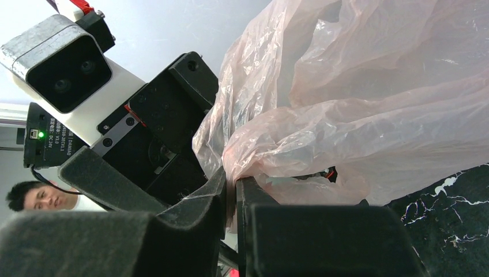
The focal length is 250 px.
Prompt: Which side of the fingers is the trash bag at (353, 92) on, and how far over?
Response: 73mm to the right, roughly.

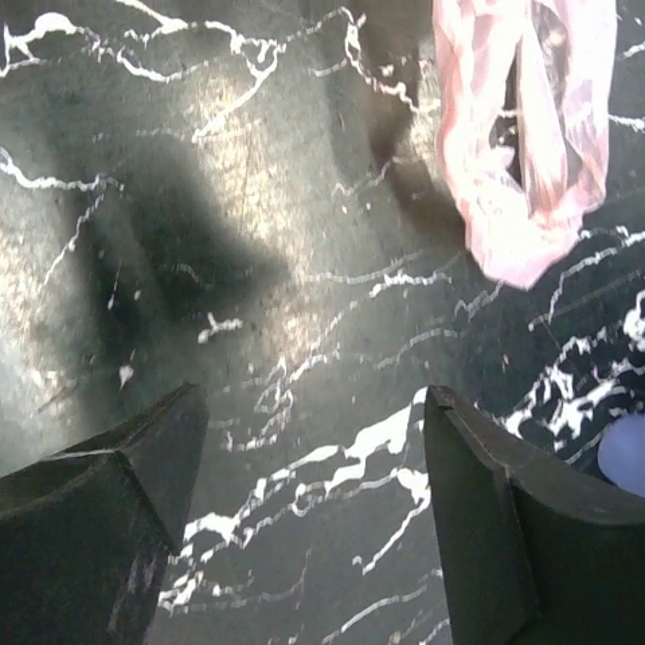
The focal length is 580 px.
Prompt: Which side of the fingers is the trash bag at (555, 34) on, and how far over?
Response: 86mm to the right, roughly.

